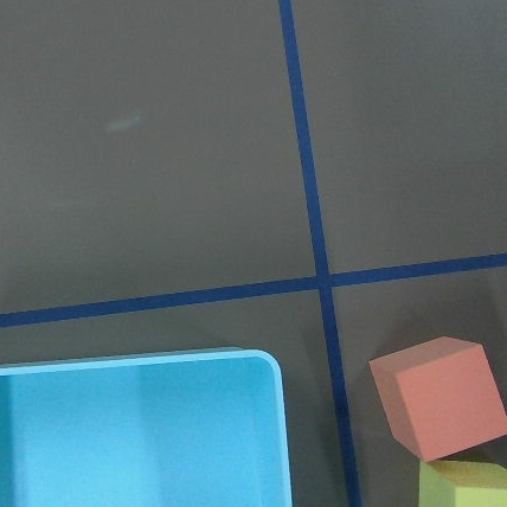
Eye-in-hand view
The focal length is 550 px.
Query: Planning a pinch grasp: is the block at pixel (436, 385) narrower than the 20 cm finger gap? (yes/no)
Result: Yes.
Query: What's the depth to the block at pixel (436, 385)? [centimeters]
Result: 36.4 cm.
